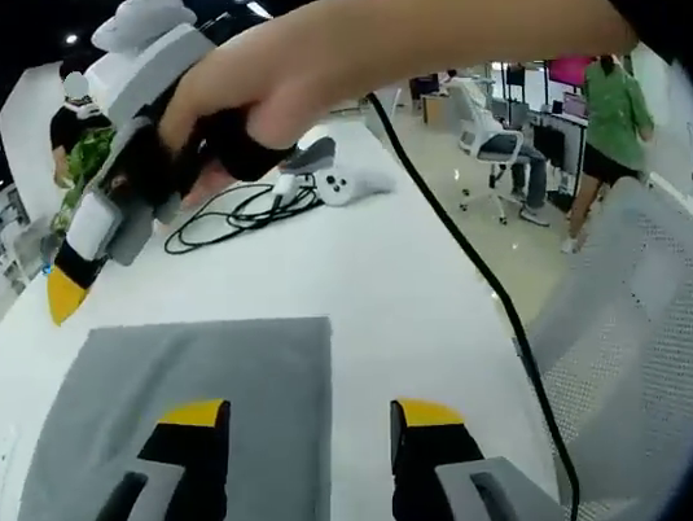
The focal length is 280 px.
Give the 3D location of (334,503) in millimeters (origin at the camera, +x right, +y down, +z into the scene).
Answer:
(-3, 146, 118)

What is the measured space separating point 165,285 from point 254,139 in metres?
0.31

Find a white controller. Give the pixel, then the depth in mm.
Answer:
(350, 182), 442 mm

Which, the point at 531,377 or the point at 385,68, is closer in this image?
the point at 385,68

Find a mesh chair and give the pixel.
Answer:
(641,298)

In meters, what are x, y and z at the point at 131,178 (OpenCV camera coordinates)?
(-0.095, -0.039, 0.091)

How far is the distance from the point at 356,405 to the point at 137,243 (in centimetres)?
17.7

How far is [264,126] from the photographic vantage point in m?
0.11

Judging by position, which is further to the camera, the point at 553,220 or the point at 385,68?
the point at 553,220

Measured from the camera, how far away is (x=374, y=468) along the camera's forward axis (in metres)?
0.14

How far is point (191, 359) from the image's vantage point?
21.9cm

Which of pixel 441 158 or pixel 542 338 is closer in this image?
pixel 542 338

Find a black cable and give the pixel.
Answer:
(227, 210)

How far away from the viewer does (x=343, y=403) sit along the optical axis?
0.18 metres

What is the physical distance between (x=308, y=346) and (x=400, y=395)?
3.52 inches

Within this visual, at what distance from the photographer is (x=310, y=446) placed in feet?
0.50

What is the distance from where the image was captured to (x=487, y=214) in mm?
1992

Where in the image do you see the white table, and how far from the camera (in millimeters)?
(434,298), 258 millimeters

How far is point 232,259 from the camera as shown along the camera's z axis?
35.6cm

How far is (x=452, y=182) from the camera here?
8.406 feet

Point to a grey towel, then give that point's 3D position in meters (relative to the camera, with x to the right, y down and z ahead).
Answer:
[194, 372], at (-0.136, 0.101, 0.206)

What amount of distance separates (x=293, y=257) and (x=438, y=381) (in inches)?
9.08
